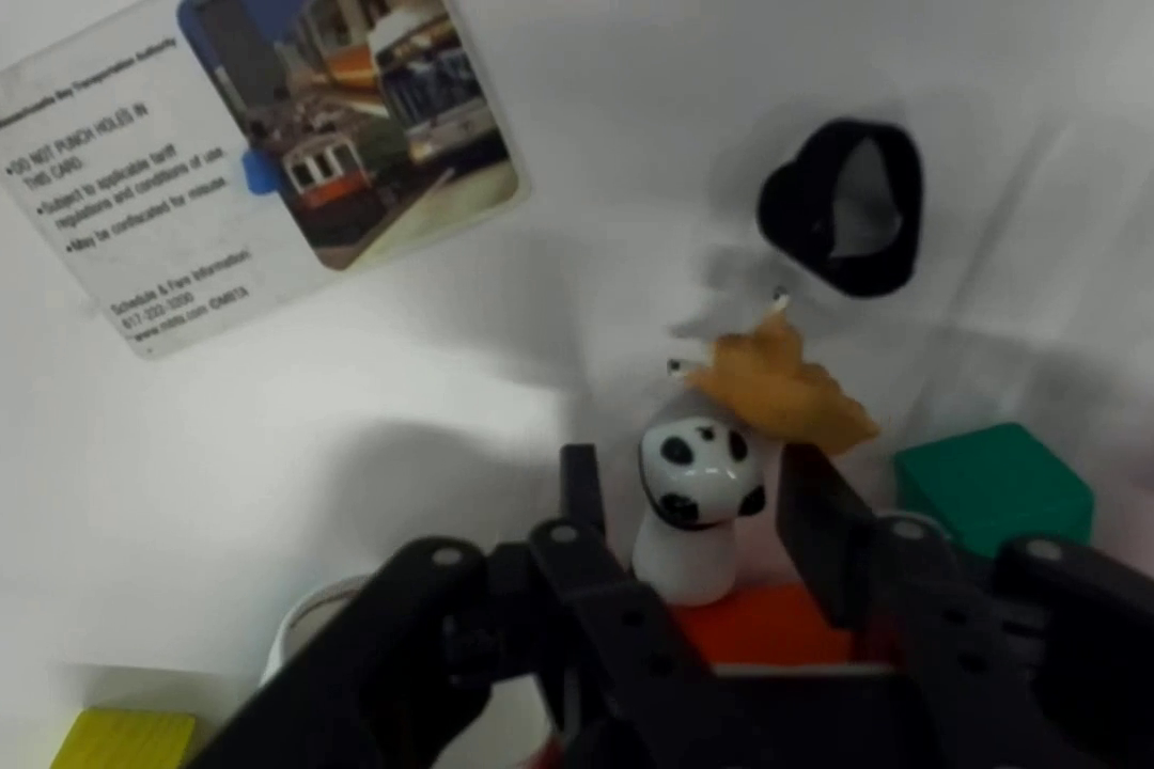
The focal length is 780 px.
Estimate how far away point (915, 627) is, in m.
0.095
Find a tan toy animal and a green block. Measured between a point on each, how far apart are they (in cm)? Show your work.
Tan toy animal: at (782, 389), depth: about 15.3 cm
Green block: at (996, 485), depth: about 16.5 cm
Offset across the image: about 5.3 cm
Depth offset = 16.5 - 15.3 = 1.2 cm
Distance = sqrt(offset across the image^2 + depth offset^2) = sqrt(5.3^2 + 1.2^2) = 5.4 cm
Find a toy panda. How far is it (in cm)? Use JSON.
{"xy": [700, 475], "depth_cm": 15.8}
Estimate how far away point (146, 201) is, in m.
0.142
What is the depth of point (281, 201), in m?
0.144
